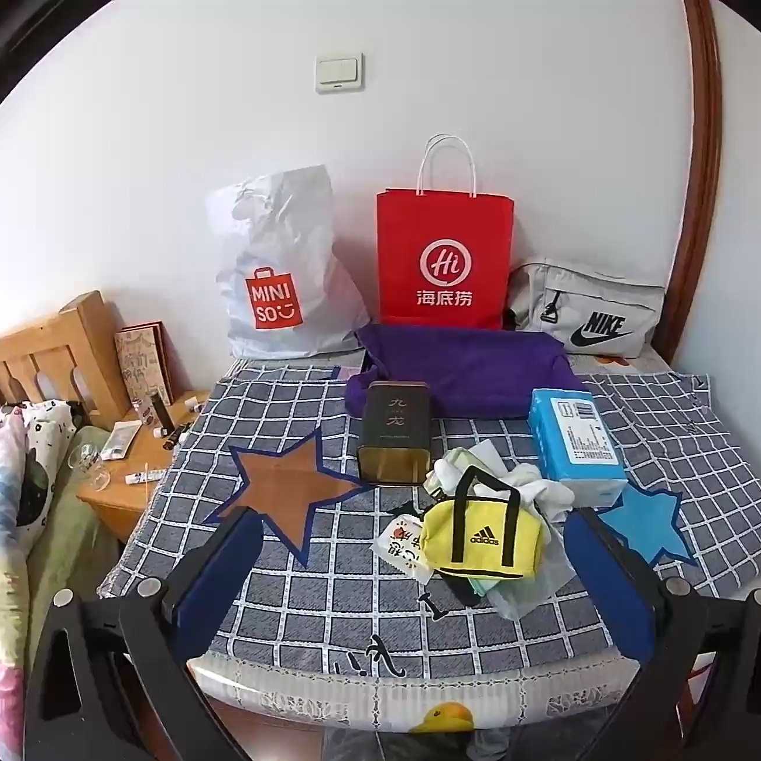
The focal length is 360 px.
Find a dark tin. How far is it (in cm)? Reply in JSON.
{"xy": [394, 434], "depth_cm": 38.5}
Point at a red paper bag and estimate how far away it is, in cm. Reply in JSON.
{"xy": [444, 258], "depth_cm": 56.8}
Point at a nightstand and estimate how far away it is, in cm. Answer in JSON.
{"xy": [128, 463], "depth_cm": 60.7}
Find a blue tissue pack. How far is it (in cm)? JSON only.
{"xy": [576, 445], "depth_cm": 38.2}
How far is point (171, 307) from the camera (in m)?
0.694
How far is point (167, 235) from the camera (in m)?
0.588
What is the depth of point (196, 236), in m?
0.603
